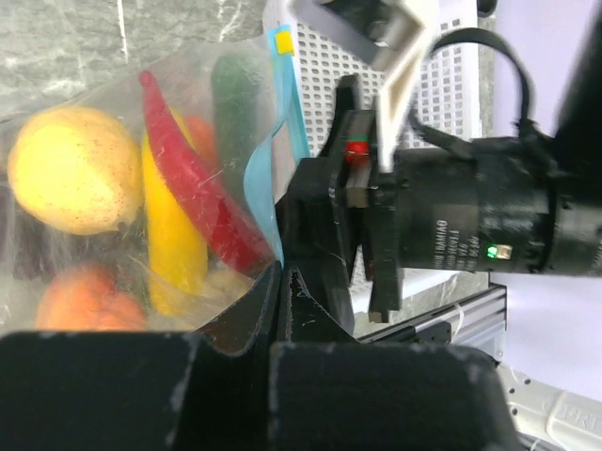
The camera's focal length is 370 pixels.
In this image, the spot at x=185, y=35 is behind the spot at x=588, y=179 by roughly 8 inches.
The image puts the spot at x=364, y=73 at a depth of 18 inches.
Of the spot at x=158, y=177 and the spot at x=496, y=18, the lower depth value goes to the spot at x=158, y=177.
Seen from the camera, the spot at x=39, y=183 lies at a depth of 9 inches.
